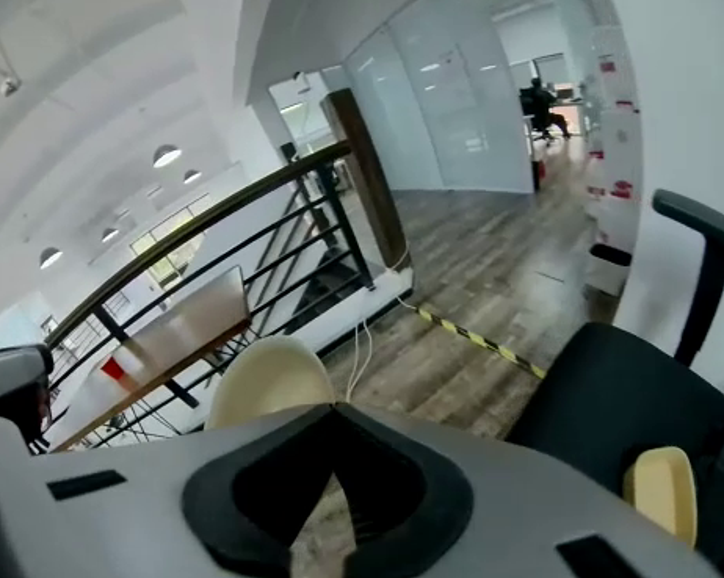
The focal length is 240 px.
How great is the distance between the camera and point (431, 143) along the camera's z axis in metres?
2.887

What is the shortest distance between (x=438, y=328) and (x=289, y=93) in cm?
407.3

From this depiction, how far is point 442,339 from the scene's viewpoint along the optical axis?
122.8 centimetres

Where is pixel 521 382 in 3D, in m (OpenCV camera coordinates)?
(0.687, 0.394, 0.893)

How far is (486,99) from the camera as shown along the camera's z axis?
1962mm

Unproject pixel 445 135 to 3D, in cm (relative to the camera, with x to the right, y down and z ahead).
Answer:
(108.9, -191.5, 264.6)

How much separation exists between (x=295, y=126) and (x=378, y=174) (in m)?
3.084

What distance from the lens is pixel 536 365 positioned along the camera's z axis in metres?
0.926

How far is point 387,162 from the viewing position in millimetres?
3785

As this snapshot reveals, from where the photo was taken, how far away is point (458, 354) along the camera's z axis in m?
1.121

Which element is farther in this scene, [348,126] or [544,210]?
[544,210]

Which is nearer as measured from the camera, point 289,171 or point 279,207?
point 289,171

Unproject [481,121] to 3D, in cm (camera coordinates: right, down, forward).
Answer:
(134.2, -180.4, 216.8)

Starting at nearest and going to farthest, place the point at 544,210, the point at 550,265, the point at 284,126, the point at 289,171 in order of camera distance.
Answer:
the point at 289,171 < the point at 550,265 < the point at 544,210 < the point at 284,126

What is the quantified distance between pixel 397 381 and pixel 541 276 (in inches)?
43.13

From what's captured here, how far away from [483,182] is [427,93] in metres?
1.297

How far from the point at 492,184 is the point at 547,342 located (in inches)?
88.56

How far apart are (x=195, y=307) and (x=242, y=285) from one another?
0.244 meters

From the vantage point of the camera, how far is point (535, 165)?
6.927ft

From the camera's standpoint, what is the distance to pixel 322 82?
3139mm

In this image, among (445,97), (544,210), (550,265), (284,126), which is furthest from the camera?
(284,126)

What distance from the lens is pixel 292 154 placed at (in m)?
2.228

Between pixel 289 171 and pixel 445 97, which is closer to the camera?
pixel 289 171
